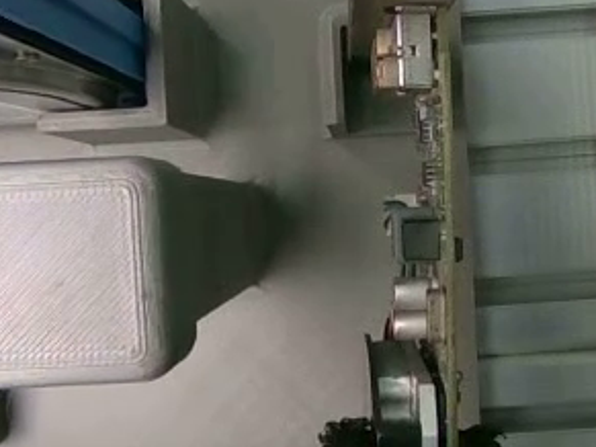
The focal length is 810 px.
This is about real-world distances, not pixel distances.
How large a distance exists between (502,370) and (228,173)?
0.102 meters

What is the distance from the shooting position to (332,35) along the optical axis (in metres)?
0.203

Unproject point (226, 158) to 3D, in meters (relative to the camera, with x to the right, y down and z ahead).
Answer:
(-0.021, -0.019, 0.245)

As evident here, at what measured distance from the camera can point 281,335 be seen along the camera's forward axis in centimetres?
24.5

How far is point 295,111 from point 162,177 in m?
0.140

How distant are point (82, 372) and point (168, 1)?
5.07 inches

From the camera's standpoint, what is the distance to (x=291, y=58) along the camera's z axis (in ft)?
0.798

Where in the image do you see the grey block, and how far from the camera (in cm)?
[58,271], 10.4 cm

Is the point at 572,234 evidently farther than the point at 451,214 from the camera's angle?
Yes

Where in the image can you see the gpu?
(435, 183)

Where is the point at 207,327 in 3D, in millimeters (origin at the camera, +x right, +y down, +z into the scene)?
(-27, 31, 247)

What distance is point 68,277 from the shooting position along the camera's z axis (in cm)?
10.4

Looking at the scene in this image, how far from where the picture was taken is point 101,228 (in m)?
0.103

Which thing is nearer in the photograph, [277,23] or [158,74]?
[158,74]

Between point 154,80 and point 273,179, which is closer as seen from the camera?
point 154,80

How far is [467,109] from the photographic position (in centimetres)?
24.1

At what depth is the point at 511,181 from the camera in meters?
0.240

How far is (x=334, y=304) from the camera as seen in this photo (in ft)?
0.798

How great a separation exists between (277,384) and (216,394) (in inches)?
0.74
